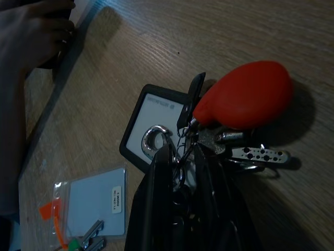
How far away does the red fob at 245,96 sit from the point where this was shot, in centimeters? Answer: About 9.1cm
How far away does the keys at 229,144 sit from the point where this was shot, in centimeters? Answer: About 10.7cm
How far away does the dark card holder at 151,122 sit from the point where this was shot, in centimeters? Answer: About 16.5cm
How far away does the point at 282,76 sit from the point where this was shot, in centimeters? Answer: About 8.7cm
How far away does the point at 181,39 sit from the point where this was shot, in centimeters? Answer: About 17.8cm
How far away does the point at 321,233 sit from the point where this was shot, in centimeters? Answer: About 8.5cm
